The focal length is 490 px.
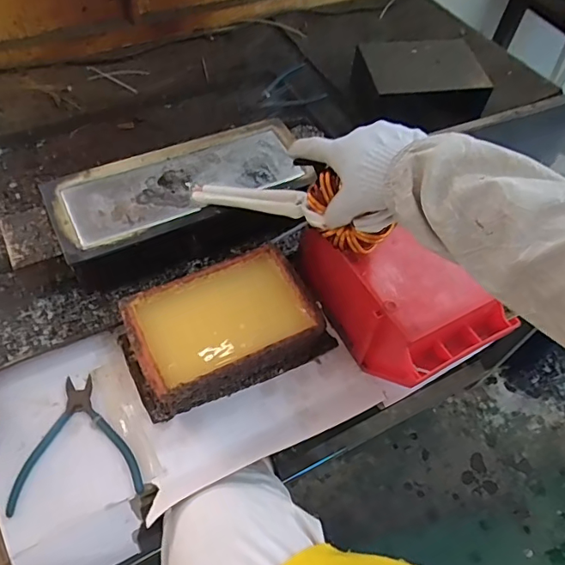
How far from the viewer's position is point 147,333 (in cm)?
53.2

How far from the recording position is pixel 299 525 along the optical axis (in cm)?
48.1

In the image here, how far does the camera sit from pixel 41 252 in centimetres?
57.2

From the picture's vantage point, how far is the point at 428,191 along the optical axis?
0.374 m

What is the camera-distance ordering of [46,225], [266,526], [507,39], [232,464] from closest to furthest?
[266,526]
[232,464]
[46,225]
[507,39]

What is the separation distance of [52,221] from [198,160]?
202 mm

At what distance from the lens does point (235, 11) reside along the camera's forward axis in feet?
3.455

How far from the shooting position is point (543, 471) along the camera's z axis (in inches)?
53.86

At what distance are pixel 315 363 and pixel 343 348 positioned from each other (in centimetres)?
4.3

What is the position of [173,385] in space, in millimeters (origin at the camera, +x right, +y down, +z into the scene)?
(-112, 105, 500)

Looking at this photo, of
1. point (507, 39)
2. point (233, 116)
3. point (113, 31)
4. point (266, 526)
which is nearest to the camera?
point (266, 526)

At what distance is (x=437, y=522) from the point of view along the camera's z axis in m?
1.269

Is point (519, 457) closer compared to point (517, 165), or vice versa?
point (517, 165)

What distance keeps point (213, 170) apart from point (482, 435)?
1166 millimetres

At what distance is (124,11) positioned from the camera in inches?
36.83

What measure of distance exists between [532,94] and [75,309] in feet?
3.444

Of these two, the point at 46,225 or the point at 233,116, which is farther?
the point at 233,116

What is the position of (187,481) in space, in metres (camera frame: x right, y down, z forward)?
(-0.098, 0.205, 0.506)

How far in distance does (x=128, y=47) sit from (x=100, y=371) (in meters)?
0.709

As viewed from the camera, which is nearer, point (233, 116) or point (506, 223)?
point (506, 223)

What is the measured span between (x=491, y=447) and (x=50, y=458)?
4.092 ft

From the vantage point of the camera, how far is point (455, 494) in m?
1.311

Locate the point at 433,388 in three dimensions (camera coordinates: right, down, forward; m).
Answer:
(0.430, 0.302, 1.399)
